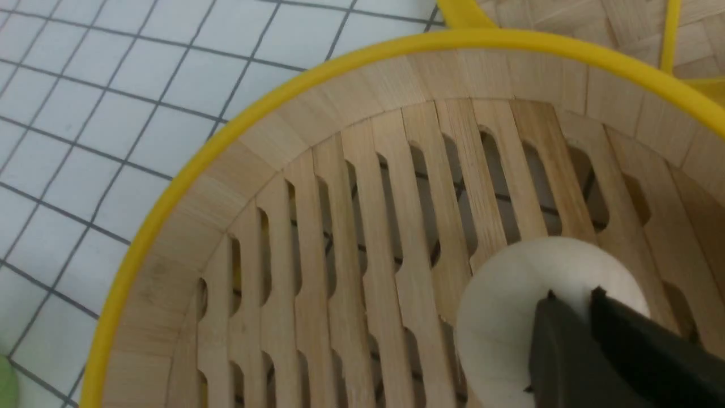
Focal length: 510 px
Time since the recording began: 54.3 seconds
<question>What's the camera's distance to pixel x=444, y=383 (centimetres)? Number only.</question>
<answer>17.1</answer>
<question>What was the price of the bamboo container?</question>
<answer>Can't tell from the photo</answer>
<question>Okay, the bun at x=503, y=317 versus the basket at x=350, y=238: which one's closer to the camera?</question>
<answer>bun</answer>
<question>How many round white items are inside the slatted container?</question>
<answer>There is one round white item inside it.</answer>
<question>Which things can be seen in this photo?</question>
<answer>A bamboo steamer, a round white item, a dark gripper, a grid-patterned surface</answer>
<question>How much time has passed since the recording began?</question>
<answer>54.3 seconds</answer>
